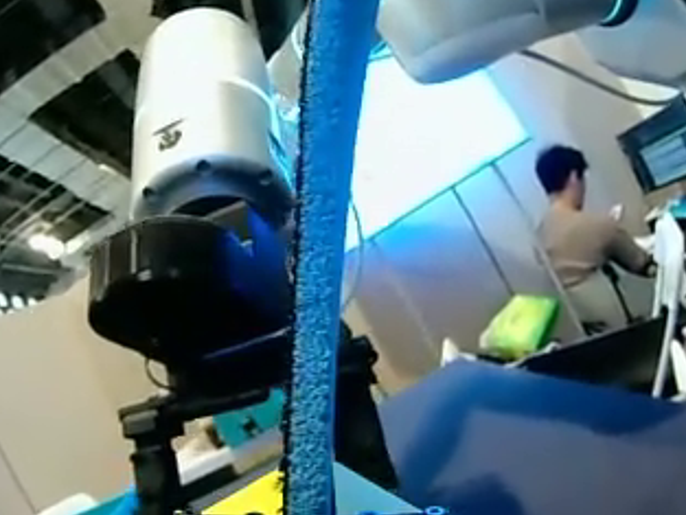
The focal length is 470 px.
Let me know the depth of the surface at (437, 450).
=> Approximately 0.602 m.
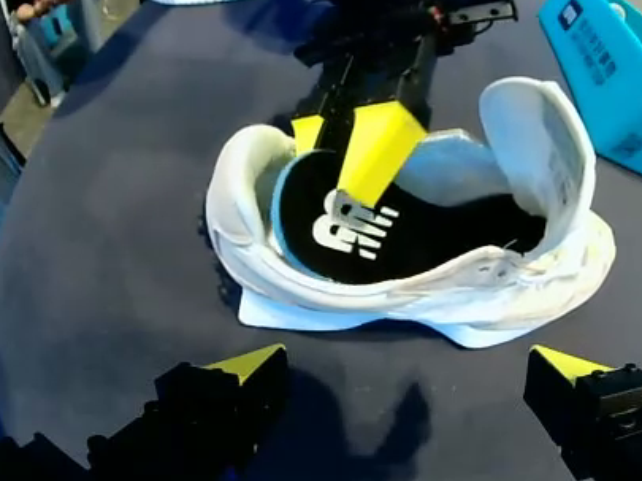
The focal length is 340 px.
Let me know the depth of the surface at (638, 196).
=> Approximately 0.283 m.
